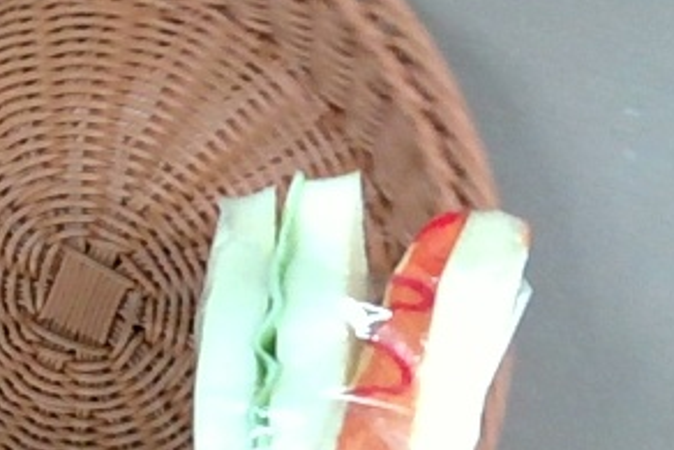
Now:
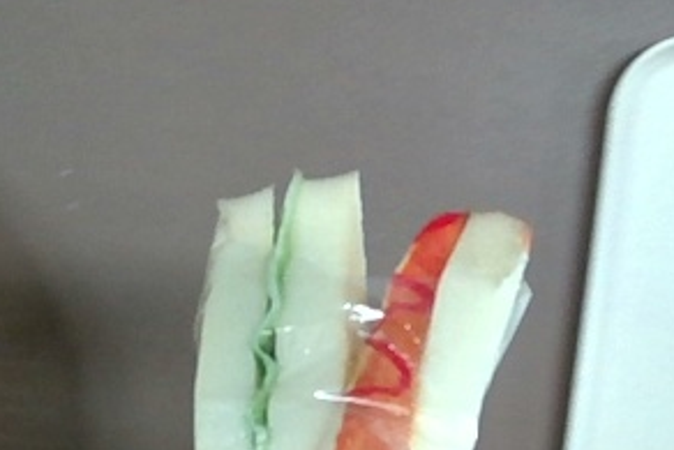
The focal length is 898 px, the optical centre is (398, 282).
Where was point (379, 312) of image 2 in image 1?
moved
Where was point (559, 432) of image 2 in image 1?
out of view
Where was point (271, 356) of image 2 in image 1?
moved
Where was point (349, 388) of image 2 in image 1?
moved
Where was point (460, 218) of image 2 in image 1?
moved
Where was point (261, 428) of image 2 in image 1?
moved
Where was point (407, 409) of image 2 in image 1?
moved
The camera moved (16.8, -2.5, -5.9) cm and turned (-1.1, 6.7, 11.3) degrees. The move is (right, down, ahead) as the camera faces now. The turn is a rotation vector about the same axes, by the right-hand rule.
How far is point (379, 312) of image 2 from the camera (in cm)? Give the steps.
Match in image 1: it moved, so can't triangulate
Estimated depth ≈ 14.5 cm
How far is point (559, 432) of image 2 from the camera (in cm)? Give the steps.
Match in image 1: out of view, so can't triangulate
Estimated depth ≈ 38.2 cm
